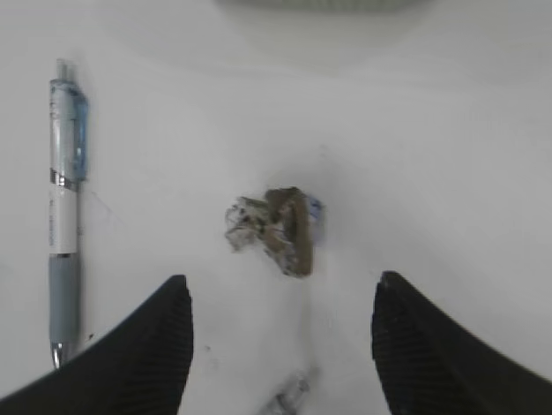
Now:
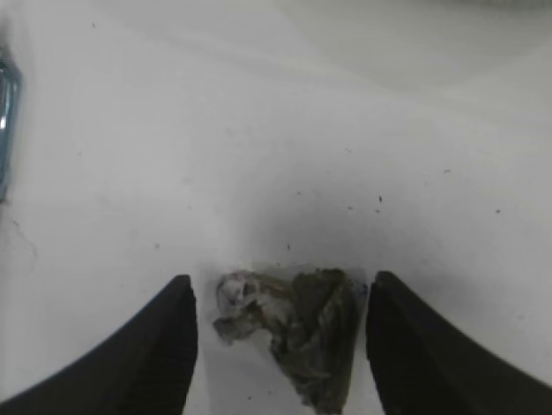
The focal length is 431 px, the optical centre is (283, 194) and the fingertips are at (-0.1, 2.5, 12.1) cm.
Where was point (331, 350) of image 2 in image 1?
[289, 228]
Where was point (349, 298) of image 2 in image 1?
[301, 203]
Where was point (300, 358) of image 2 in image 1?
[271, 234]
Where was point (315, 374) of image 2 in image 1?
[282, 242]
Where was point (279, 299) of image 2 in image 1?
[258, 207]
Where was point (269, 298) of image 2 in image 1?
[252, 207]
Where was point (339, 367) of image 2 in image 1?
[297, 240]
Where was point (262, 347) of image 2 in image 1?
[258, 251]
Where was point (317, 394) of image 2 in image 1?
[289, 263]
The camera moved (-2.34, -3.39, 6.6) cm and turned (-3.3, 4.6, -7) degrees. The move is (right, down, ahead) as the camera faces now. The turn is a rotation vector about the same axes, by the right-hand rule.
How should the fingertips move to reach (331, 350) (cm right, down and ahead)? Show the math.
Match in image 1: (289, 228)
Lens distortion: small
Without the rotation = (289, 228) rotated by (3.3, -4.6, 7) degrees = (252, 202)
Parallax in y = 202 − 350 = -148 px
Pixels from centre = 202 − 194 = 8 px
Depth = (focal length × move down − pixels from centre × move ahead) / parallax = (431 × (-3.39) − 8 × 6.6) / (-148) = (-1461.09 − 52.8) / (-148) = -1513.89 / (-148) = 10.2 cm
Right of the camera = (x − centre x) × depth / focal length = (331 − 283) × 10.2 / 431 = 1.1 cm
Down from the camera = (y − centre y) × depth / focal length = (350 − 194) × 10.2 / 431 = 3.7 cm
Offset = (right, down, depth) − fingertips = (1.1, 3.7, 10.2) − (-0.1, 2.5, 12.1) = (1.2, 1.2, -1.9) cm
Between the fingers? yes
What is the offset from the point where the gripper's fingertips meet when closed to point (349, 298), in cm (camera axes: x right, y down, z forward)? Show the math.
Match in image 1: (301, 203)
Lens distortion: small
Without the rotation = (301, 203) rotated by (3.3, -4.6, 7) degrees = (267, 178)
Parallax in y = 178 − 298 = -120 px
Pixels from centre = 178 − 194 = -16 px
Depth = (focal length × move down − pixels from centre × move ahead) / parallax = (431 × (-3.39) − (-16) × 6.6) / (-120) = (-1461.09 − (-105.6)) / (-120) = -1355.49 / (-120) = 11.3 cm
Right of the camera = (x − centre x) × depth / focal length = (349 − 283) × 11.3 / 431 = 1.7 cm
Down from the camera = (y − centre y) × depth / focal length = (298 − 194) × 11.3 / 431 = 2.7 cm
Offset = (right, down, depth) − fingertips = (1.7, 2.7, 11.3) − (-0.1, 2.5, 12.1) = (1.8, 0.2, -0.8) cm
Between the fingers? yes
